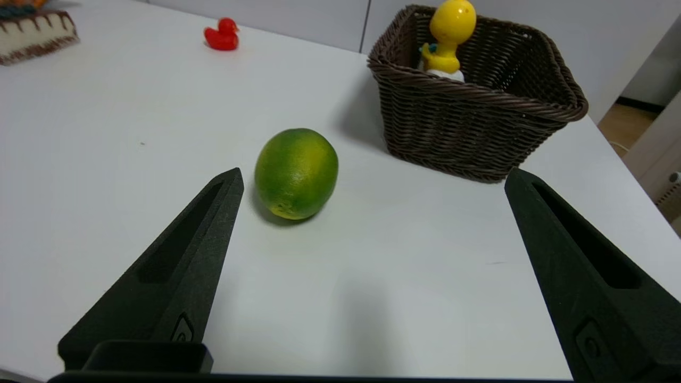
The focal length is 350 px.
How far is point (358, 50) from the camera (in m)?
0.61
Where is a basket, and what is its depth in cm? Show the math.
Position in the image: (478, 128)
Edges: (373, 76), (579, 119)
Span in the image = sqrt((579 - 373)^2 + (119 - 76)^2) = 210 px
Actual span ≈ 17.5 cm
Distance from the camera = focal length * actual span / span in the image = 350 * 17.5 / 210 = 29.2 cm
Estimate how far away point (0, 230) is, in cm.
23.6
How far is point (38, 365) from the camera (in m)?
0.18
